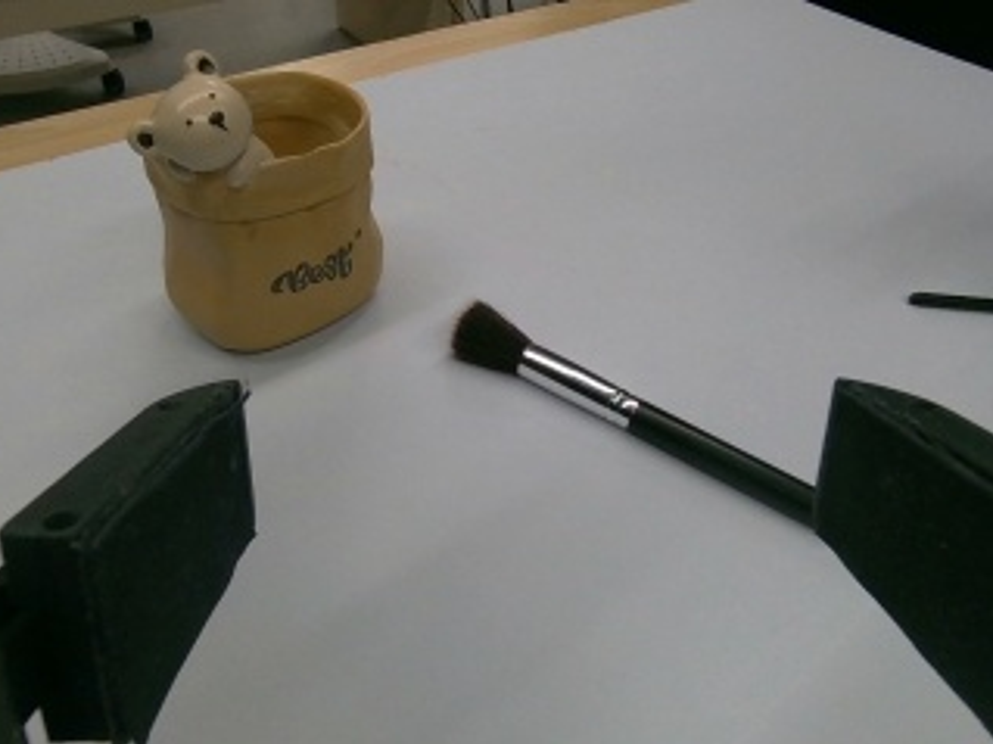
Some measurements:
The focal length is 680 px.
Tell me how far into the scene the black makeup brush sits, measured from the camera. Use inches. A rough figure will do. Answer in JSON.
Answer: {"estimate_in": 9}
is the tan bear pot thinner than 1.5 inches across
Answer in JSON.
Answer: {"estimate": false}
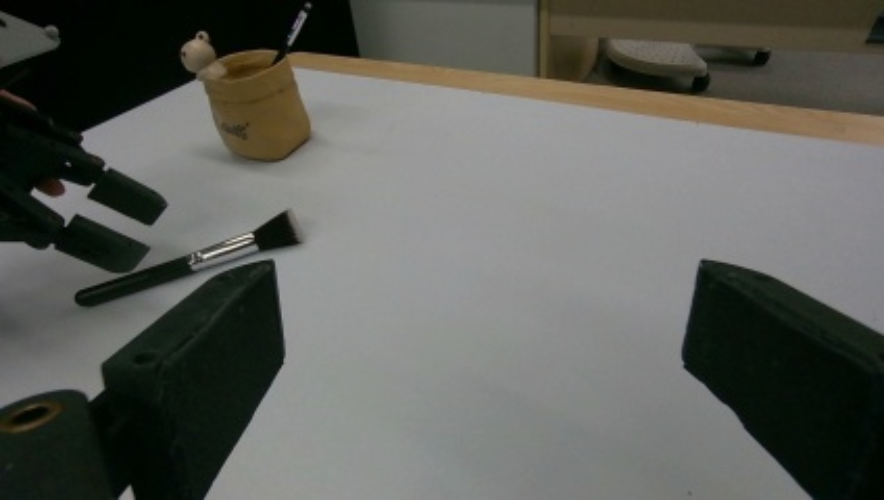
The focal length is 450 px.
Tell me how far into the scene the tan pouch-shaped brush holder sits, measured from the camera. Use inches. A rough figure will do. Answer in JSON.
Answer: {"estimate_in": 15}
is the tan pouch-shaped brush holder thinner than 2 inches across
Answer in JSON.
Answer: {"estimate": false}
